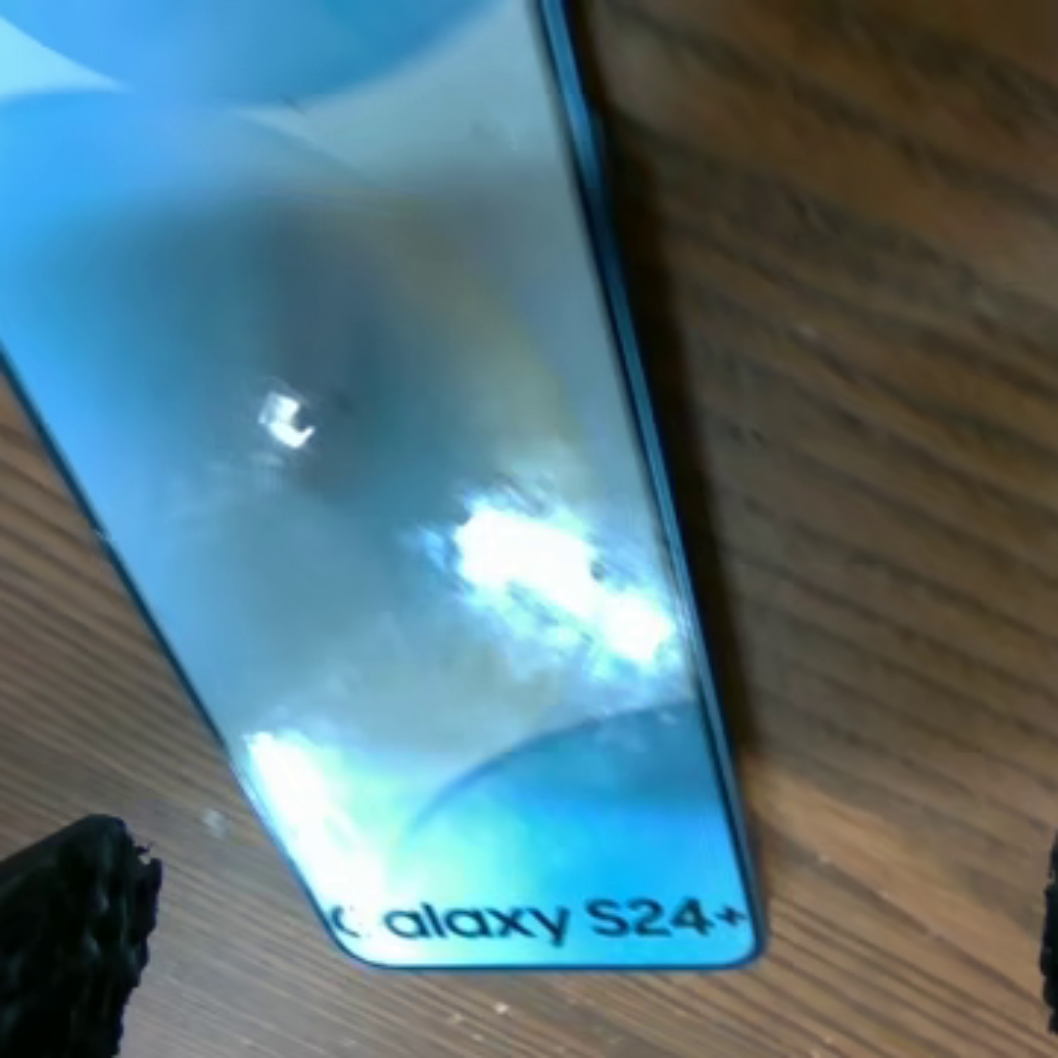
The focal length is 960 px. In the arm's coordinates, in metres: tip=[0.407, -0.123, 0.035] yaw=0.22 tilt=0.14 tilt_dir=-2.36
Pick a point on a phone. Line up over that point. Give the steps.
Phone: at (257, 195)
Going straight down, the gripper lands at: (629, 674)
Error right in the image ~ -0.039 m
Error up in the image ~ 0.058 m
Image right, in the arm's axes = (cos(yaw), sin(yaw)) = (cos(0.22), sin(0.22)) = (0.976, 0.218)
Image up, in the arm's axes = (-sin(yaw), cos(yaw)) = (-0.218, 0.976)
Move = error right * image right + error up * image up = -0.039 * (0.976, 0.218) + 0.058 * (-0.218, 0.976) = (-0.051, 0.048) m
Goal = tip + move = (0.407, -0.123) + (-0.051, 0.048) = (0.356, -0.075) m
Length of the move = sqrt((-0.051)**2 + 0.048**2) = 0.070 m
Already lined up (within 0.02 m)? 0.070 >= 0.02, so no
